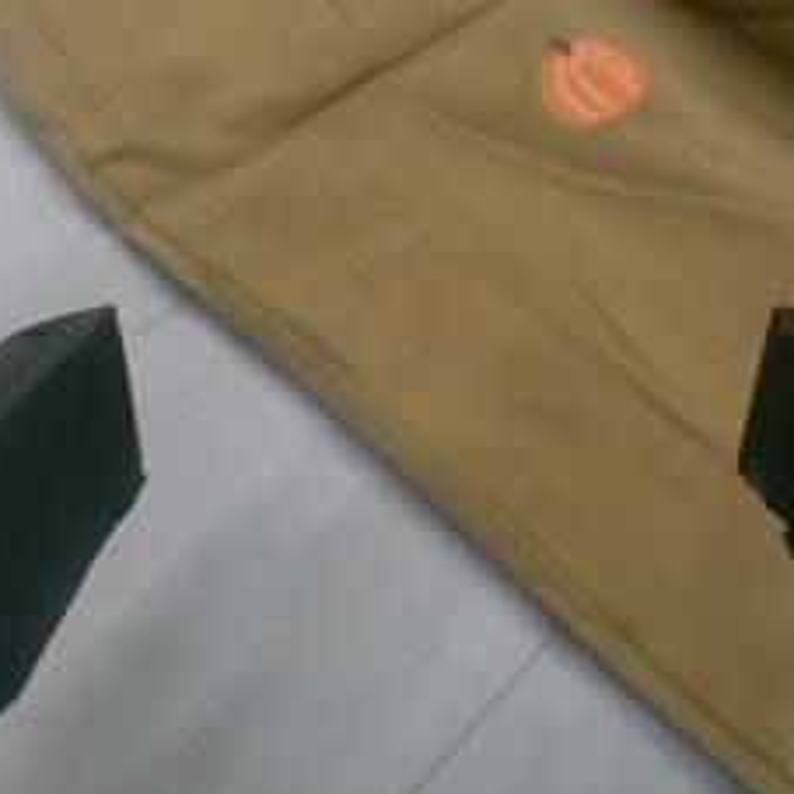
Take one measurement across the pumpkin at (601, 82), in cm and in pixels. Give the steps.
Actual size ≈ 2.4 cm
Endpoints: (540, 82), (645, 82)
Size in pixels = 645 - 540 = 105 px
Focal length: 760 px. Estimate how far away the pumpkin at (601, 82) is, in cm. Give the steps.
Distance from the camera = focal length × actual size / size in pixels = 760 × 2.4 / 105 = 17.4 cm
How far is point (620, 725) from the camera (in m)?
0.118
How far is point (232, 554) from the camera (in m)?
0.125
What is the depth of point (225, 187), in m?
0.154
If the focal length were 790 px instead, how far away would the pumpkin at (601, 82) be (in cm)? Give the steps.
Distance from the camera = focal length × actual size / size in pixels = 790 × 2.4 / 105 = 18.1 cm
